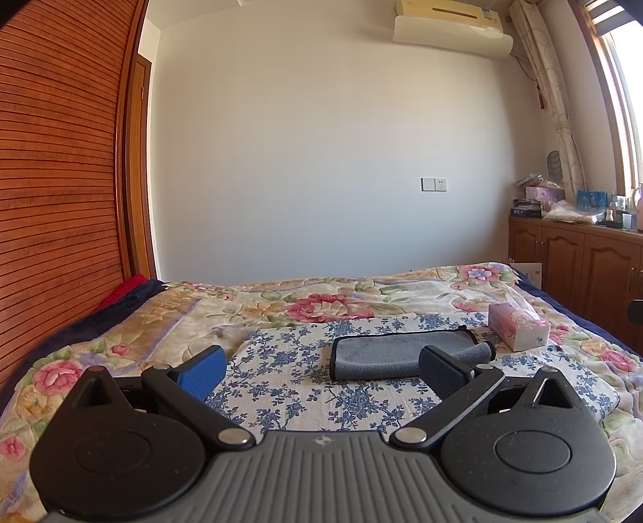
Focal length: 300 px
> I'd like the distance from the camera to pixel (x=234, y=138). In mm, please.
~1708 millimetres
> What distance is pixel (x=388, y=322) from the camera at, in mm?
~713 millimetres
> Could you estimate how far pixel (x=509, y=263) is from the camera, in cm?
~167.0 centimetres
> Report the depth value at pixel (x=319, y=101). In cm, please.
~165.2 centimetres
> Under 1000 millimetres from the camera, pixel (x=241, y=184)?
No
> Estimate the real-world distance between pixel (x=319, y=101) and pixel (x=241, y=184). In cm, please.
~72.7 centimetres
